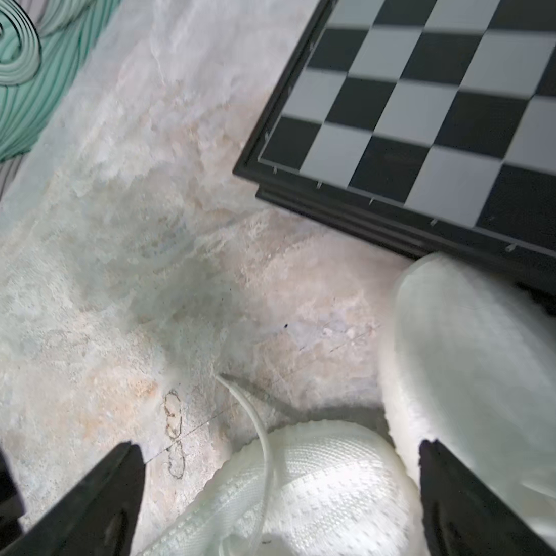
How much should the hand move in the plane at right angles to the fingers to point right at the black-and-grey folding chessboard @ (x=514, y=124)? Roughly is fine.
0.12 metres to the right, then 0.07 metres up.
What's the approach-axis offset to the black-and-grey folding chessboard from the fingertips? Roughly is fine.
0.13 metres.
